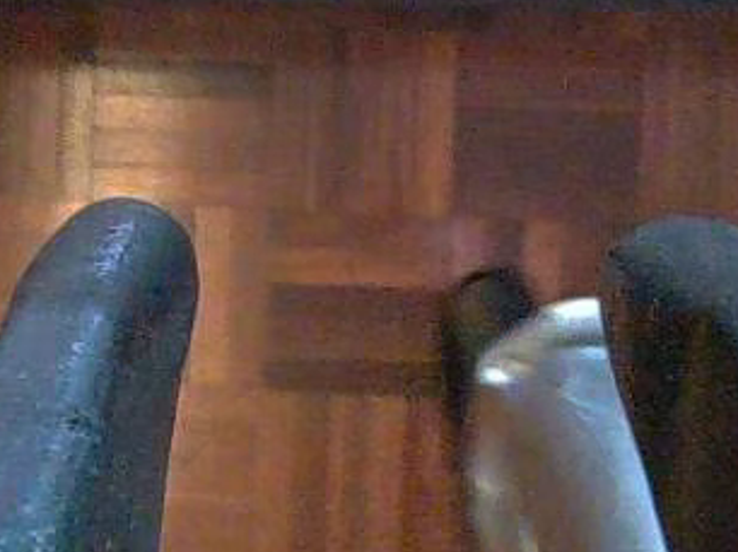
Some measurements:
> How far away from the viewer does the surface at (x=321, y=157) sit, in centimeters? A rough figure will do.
roughly 68 cm
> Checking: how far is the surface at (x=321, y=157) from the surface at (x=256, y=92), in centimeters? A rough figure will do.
roughly 7 cm
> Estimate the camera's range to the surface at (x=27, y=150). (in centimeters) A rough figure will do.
roughly 69 cm
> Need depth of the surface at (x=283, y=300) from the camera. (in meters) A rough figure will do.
roughly 0.69 m
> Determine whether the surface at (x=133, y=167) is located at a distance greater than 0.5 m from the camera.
yep
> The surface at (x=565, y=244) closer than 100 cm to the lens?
yep
